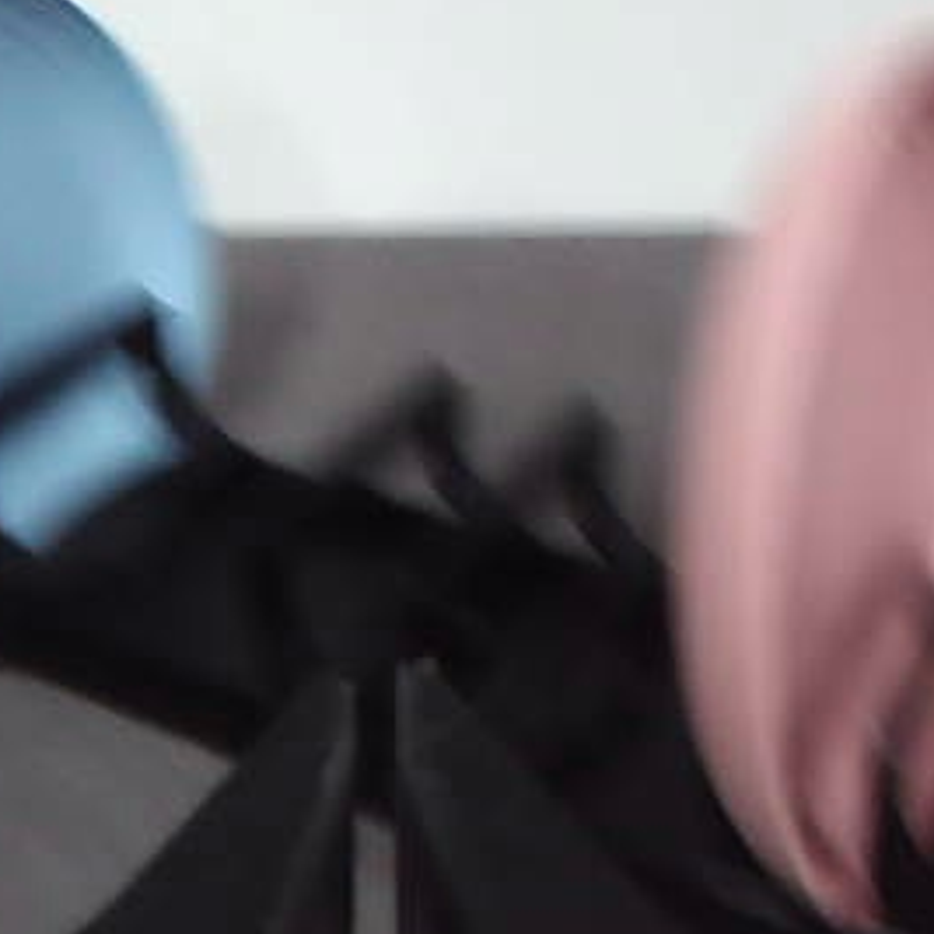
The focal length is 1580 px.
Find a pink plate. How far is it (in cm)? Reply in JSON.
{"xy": [865, 404], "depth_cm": 38.6}
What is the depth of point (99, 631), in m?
0.462
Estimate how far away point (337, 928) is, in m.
0.093
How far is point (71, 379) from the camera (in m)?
0.495
